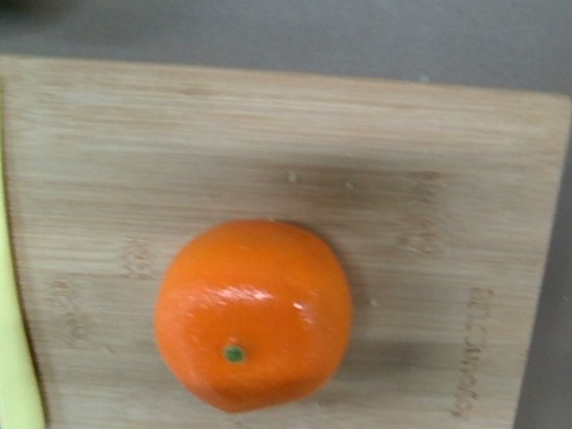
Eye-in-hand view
<question>What's the minimum gripper opening that fits around the orange? I need it in cm. Roughly is fine.</question>
<answer>7</answer>
<question>Estimate how far the board at pixel x=453, y=196 lies from the orange at pixel x=254, y=314 in the physical scene. I need it in cm. Roughly is fine.</question>
<answer>10</answer>
<question>Find the depth of the orange. I need it in cm. Roughly is fine.</question>
<answer>18</answer>
